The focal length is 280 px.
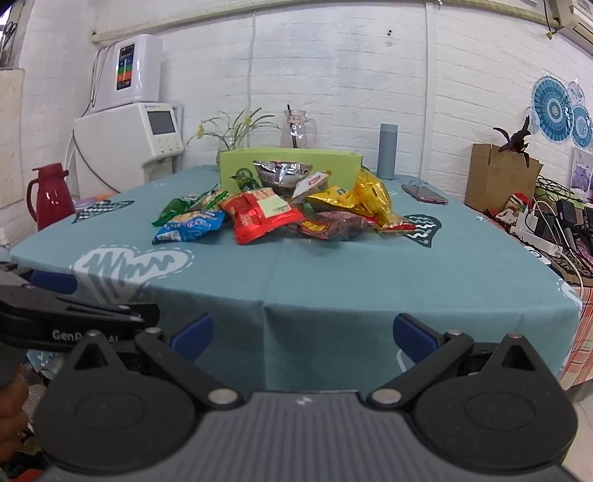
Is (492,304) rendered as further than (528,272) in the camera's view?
No

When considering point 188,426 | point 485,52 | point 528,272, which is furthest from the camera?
point 485,52

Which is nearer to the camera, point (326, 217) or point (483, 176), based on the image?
point (326, 217)

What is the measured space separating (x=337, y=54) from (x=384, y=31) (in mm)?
216

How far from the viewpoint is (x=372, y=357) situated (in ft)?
0.744

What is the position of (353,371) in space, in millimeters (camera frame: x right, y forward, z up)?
(52, 233, -120)

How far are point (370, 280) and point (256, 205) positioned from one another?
171 millimetres

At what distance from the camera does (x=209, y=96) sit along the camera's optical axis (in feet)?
3.224

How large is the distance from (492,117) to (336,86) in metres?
0.658

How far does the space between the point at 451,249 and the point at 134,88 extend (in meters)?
1.085

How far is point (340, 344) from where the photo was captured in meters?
0.228

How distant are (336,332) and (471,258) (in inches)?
8.81

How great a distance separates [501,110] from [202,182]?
117.0 cm

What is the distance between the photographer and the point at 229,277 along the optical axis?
0.861 feet

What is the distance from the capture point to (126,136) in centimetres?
83.0

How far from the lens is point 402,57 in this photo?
0.835 metres

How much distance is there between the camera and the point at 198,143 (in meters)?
1.060

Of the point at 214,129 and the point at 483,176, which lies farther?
the point at 214,129

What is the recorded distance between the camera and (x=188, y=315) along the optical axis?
0.766ft

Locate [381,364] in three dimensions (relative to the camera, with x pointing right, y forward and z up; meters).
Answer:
(0.076, 0.227, -0.112)

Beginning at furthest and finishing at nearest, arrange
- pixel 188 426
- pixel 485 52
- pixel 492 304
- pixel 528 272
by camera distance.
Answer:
1. pixel 485 52
2. pixel 528 272
3. pixel 492 304
4. pixel 188 426

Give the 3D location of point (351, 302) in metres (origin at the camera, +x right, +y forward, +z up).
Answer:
(0.047, 0.232, -0.053)

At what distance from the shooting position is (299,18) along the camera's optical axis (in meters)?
0.826
